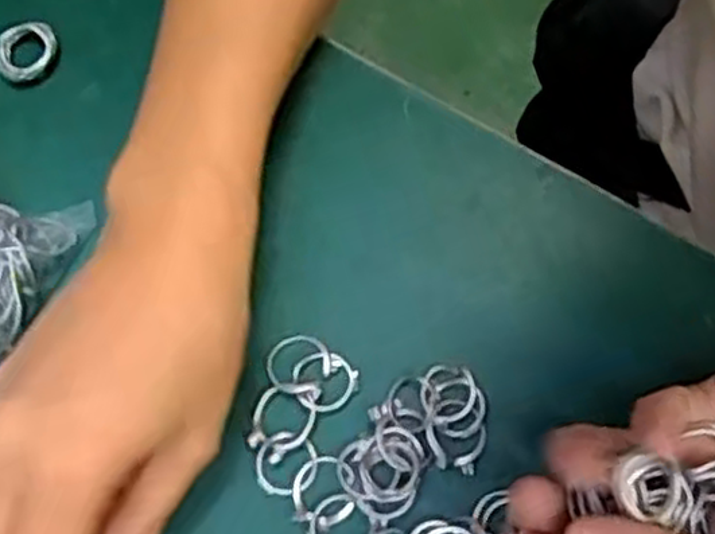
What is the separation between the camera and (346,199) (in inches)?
13.74

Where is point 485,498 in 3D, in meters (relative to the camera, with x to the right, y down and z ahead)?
(0.043, 0.076, 0.315)

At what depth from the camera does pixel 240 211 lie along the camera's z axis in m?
0.290

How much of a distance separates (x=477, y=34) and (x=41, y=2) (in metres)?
0.885

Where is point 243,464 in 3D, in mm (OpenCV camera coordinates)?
(-38, 66, 327)

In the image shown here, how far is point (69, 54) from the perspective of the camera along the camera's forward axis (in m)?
0.372

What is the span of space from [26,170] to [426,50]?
0.889 meters

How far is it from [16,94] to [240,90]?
0.118m

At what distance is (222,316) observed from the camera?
0.281m

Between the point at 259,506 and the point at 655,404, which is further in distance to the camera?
the point at 259,506

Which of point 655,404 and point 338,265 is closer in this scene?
point 655,404

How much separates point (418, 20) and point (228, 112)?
0.920 meters

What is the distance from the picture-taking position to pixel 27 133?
0.368 m

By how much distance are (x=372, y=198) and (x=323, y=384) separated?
0.071 m

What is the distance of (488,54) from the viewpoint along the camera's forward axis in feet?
3.951

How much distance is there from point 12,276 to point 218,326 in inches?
3.79

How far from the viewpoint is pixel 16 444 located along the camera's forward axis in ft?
0.856

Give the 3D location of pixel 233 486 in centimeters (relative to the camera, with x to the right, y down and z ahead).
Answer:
(-4.1, 7.3, 32.6)

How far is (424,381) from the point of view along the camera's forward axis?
322 millimetres

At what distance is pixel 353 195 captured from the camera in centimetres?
34.9
